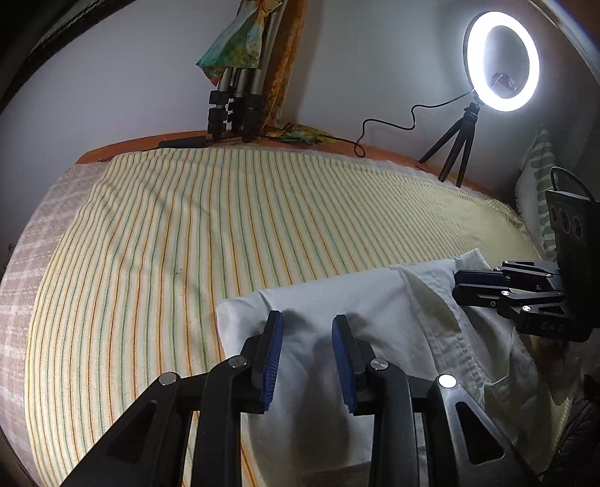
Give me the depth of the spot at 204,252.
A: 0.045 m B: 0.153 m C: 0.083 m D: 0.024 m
B
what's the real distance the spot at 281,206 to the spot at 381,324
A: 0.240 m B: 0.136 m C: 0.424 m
B
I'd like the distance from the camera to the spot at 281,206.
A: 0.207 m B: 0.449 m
A
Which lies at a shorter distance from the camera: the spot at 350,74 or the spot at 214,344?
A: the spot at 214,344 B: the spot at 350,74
A
